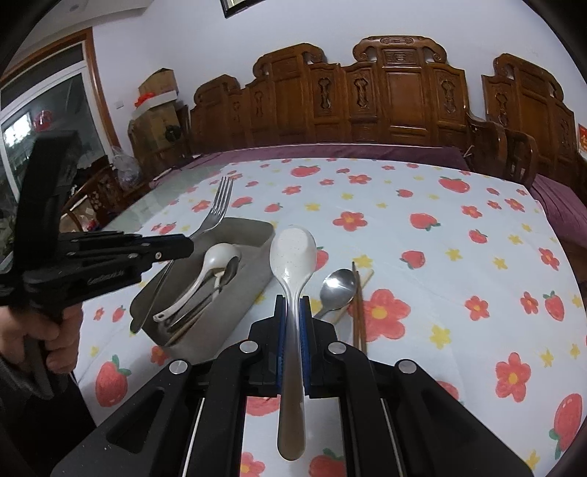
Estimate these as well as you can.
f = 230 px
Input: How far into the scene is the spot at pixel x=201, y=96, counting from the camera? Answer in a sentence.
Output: The depth of the spot at pixel x=201, y=96 is 151.7 centimetres.
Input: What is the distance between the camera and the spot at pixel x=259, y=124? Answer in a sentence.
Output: The distance between the camera and the spot at pixel x=259, y=124 comes out to 139.5 centimetres.
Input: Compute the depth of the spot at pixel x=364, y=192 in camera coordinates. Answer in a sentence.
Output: In this image, the depth of the spot at pixel x=364, y=192 is roughly 43.4 centimetres.
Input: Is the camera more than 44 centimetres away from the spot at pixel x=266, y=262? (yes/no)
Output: no
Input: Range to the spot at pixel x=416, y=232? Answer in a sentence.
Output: The spot at pixel x=416, y=232 has a depth from the camera of 31.0 centimetres.
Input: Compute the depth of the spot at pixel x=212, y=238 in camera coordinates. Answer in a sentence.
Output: Looking through the camera, the spot at pixel x=212, y=238 is about 34.8 centimetres away.
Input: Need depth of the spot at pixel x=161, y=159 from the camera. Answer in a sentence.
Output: The depth of the spot at pixel x=161, y=159 is 159.0 centimetres.
